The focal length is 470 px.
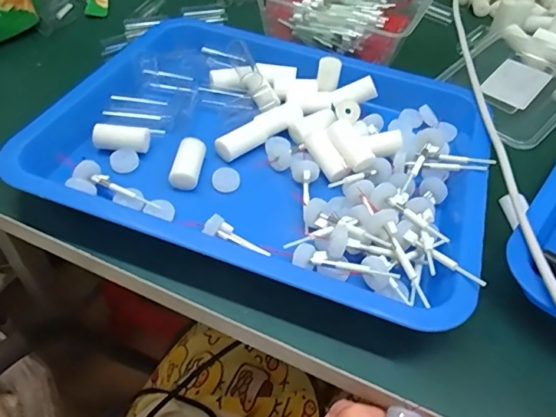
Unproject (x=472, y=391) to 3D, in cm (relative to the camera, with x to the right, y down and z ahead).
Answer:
(11.5, 10.8, 27.7)

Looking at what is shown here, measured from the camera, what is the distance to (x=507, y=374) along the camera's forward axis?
0.27 m

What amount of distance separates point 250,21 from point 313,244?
380mm

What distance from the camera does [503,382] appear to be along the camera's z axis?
27.3cm

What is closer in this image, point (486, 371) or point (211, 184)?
point (486, 371)

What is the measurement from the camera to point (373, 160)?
355mm

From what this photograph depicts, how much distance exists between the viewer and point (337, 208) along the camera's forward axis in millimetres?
340

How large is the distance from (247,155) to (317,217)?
0.09m

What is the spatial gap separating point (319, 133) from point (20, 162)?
0.725ft

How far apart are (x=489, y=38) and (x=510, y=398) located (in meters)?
0.41

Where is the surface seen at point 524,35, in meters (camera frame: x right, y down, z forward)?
(0.286, -0.201, 0.532)

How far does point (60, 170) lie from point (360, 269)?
0.786ft

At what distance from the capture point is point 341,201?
1.125 feet

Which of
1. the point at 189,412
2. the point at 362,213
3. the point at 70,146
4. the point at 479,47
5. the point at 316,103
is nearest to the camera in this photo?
the point at 362,213

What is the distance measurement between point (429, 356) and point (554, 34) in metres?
0.45

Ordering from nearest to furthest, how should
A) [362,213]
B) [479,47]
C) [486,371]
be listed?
[486,371]
[362,213]
[479,47]

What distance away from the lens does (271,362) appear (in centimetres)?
50.4

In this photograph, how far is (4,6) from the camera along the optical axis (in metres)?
0.46

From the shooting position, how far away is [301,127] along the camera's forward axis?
0.39 metres

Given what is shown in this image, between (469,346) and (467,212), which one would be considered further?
(467,212)

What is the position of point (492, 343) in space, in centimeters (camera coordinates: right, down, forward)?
(12.9, 8.1, 28.1)

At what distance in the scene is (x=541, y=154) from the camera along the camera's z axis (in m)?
0.41

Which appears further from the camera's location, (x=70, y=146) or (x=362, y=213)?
(x=70, y=146)
